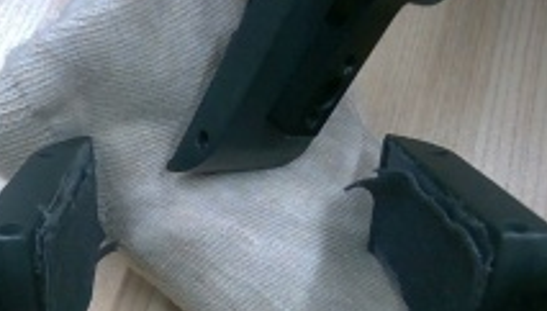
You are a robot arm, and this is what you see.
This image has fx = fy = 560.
Is the spot at pixel (478, 253) or the sock located at (258, 230) the nearer one?
Answer:
Depth-wise, of the spot at pixel (478, 253) and the sock located at (258, 230), the nearer is the spot at pixel (478, 253).
Checking: how far is the spot at pixel (481, 140) from my camera right now?
Answer:
Along the camera's viewing axis, the spot at pixel (481, 140) is 13.9cm out.
Of the spot at pixel (535, 96) and the spot at pixel (468, 214), which sits deeper in the scene?
Answer:
Of the spot at pixel (535, 96) and the spot at pixel (468, 214), the more remote from the camera is the spot at pixel (535, 96).
